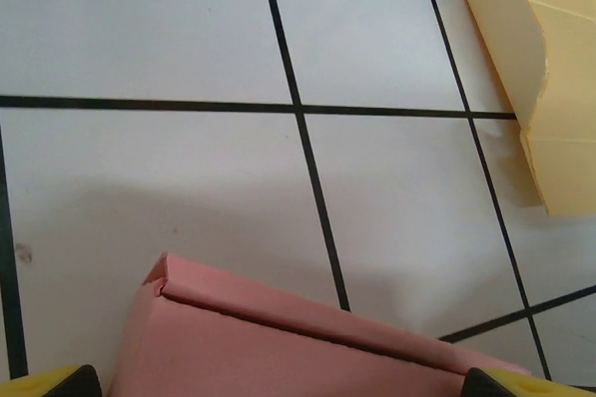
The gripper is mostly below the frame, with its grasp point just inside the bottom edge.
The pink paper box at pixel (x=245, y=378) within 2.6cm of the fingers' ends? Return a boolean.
True
